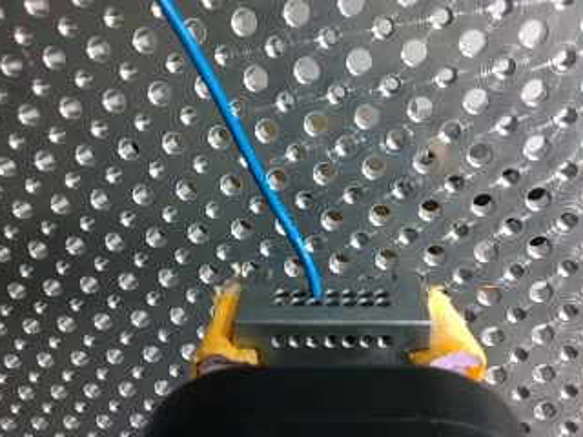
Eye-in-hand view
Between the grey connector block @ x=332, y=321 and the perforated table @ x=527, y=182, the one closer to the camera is the grey connector block.
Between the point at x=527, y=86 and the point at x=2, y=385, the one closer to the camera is the point at x=527, y=86.
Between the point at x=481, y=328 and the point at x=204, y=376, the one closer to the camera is the point at x=204, y=376.
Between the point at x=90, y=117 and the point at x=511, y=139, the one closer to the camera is the point at x=511, y=139.
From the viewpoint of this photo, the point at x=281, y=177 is 23 cm away.
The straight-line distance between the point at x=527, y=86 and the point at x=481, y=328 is 10 cm.
